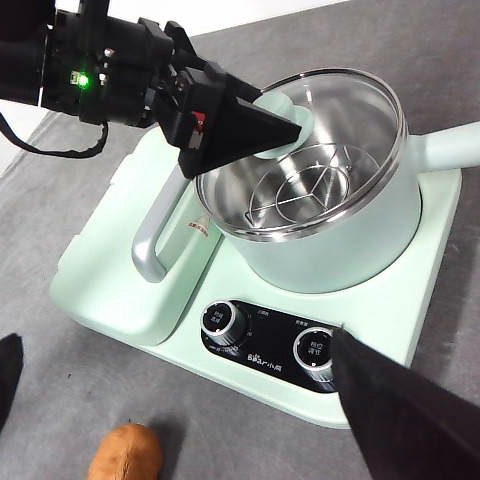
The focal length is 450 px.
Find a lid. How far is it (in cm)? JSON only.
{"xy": [282, 194], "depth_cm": 38.1}
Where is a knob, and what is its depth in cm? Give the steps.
Position in the image: (224, 325)
Edge pixels: (207, 307), (239, 339)
Apparent span = √((239 − 207)² + (339 − 307)²) = 45 px
Actual span ≈ 3.8 cm
Distance from the camera = focal length × actual span ÷ apparent span = 450 × 3.8 ÷ 45 = 38.0 cm
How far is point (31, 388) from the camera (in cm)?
54.9
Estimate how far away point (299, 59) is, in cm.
63.9
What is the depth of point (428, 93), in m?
0.486
